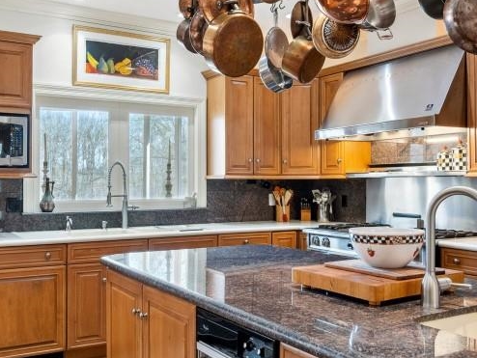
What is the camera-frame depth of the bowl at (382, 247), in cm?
188.0
